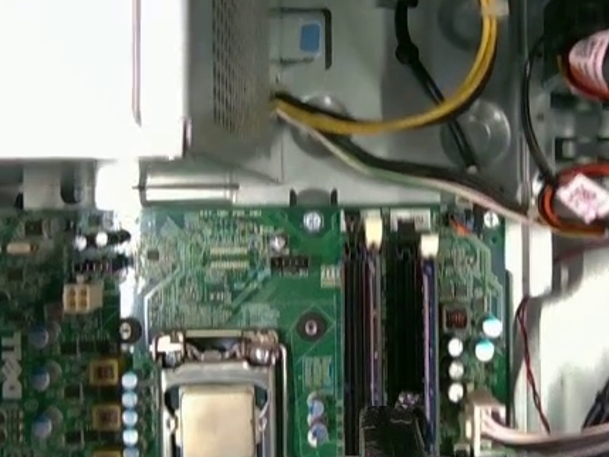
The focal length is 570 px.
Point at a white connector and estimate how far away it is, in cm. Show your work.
Position in the image: (83, 300)
Edges: (63, 298), (102, 298)
Span in the image = 102 - 63 = 39 px
Actual span ≈ 1.4 cm
Distance = focal length × actual span / span in the image = 570 × 1.4 / 39 = 20.5 cm
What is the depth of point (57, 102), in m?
0.086
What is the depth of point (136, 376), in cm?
22.5
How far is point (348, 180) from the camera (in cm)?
23.9
